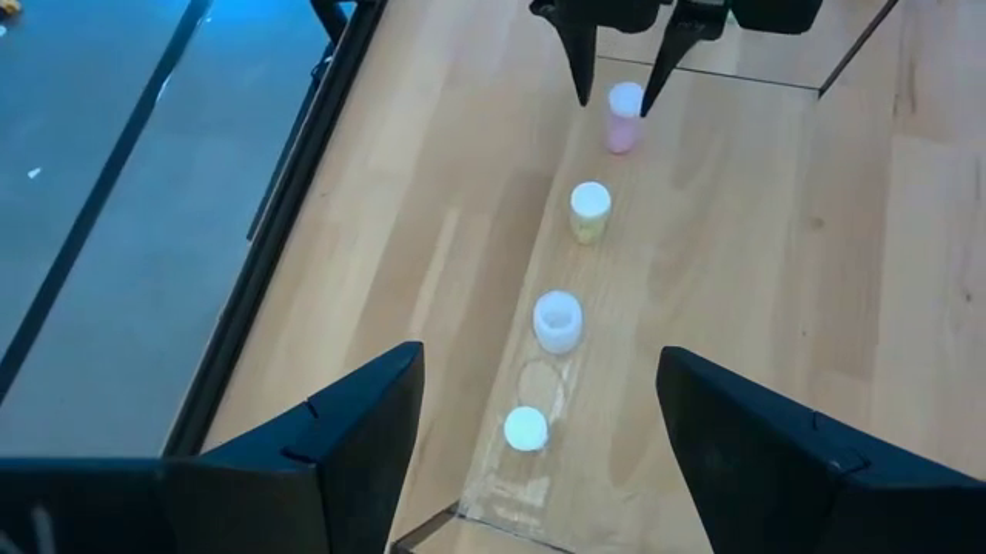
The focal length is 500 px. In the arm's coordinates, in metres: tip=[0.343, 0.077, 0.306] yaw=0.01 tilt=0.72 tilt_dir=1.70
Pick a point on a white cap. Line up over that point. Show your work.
White cap: at (526, 425)
Where the gripper would land: (554, 439)
Gap right in the image: about -0.017 m
Gap up in the image: about 0.005 m
Image right, in the arm's axes = (cos(yaw), sin(yaw)) = (cos(0.01), sin(0.01)) = (1.000, 0.010)
Image up, in the arm's axes = (-sin(yaw), cos(yaw)) = (-0.010, 1.000)
Move = gap right * image right + gap up * image up = -0.017 * (1.000, 0.010) + 0.005 * (-0.010, 1.000) = (-0.017, 0.005) m
Target = tip + move = (0.343, 0.077) + (-0.017, 0.005) = (0.326, 0.082) m
Length of the move = sqrt((-0.017)^2 + 0.005^2) = 0.018 m
Lined up already (within 0.02 m)? 0.018 < 0.02, so yes
